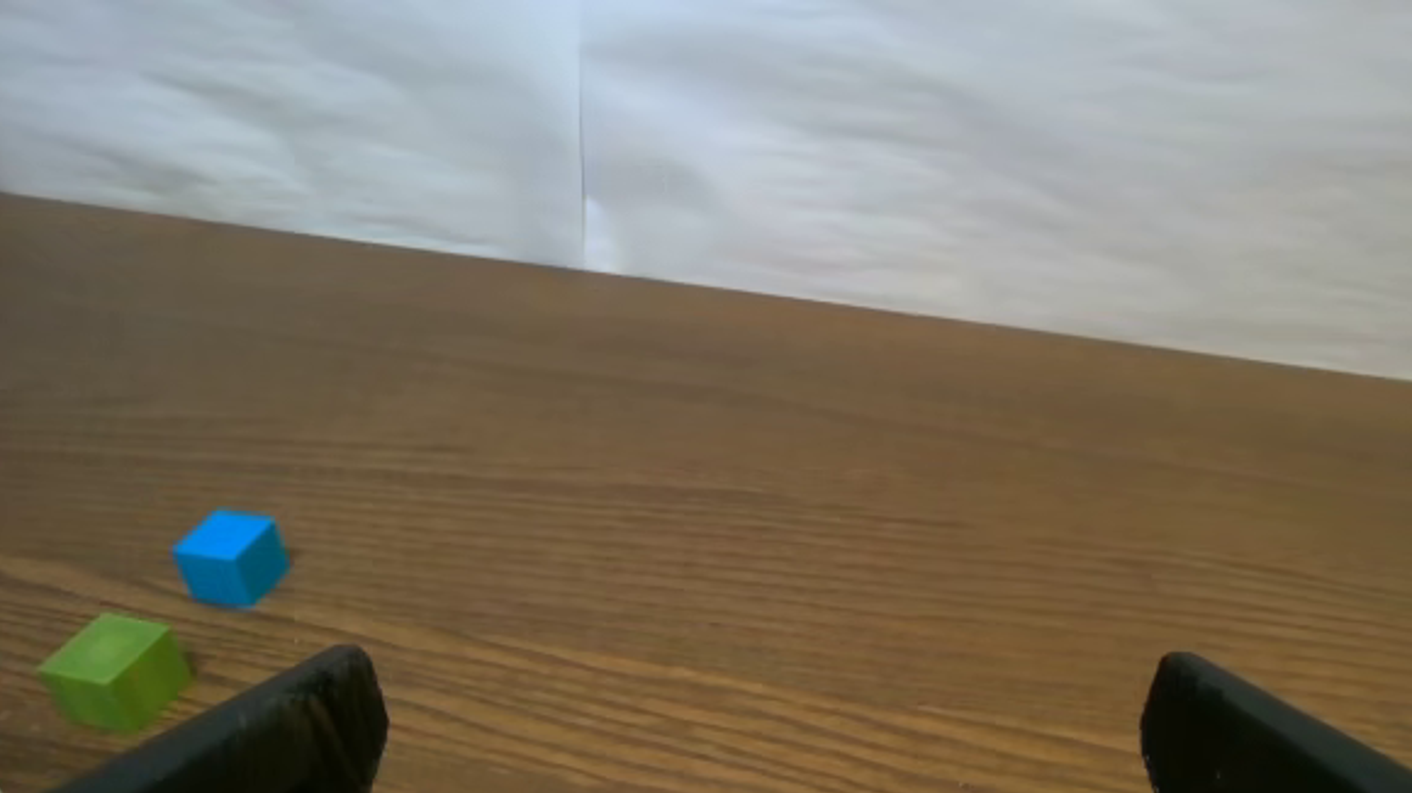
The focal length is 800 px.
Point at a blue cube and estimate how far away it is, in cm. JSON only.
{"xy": [232, 558], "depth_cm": 31.1}
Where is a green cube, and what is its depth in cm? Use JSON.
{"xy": [113, 670], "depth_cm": 25.8}
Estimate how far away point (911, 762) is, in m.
0.29
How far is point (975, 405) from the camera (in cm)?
51.2
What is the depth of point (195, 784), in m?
0.07
